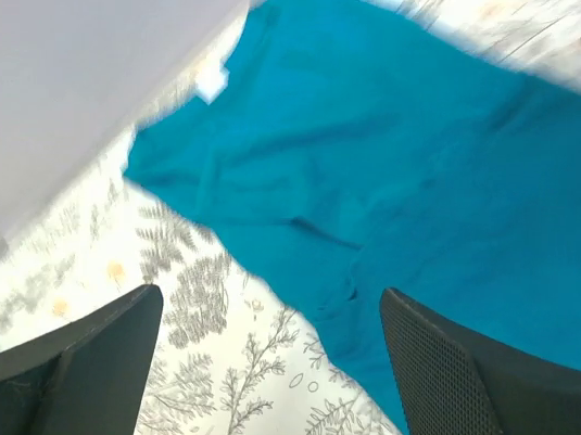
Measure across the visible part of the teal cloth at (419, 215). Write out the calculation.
True size ~ 21.3 cm
Edges: (316, 328), (543, 81)
Apparent size = sqrt((543 - 316)**2 + (328 - 81)**2) = 335 px
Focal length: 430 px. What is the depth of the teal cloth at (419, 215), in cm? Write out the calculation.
Depth = focal length * true size / apparent size = 430 * 21.3 / 335 = 27.3 cm
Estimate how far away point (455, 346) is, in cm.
9.0
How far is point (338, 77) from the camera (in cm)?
32.2
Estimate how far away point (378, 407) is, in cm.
24.2
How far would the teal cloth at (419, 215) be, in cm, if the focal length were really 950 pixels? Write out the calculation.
Depth = focal length * true size / apparent size = 950 * 21.3 / 335 = 60.4 cm
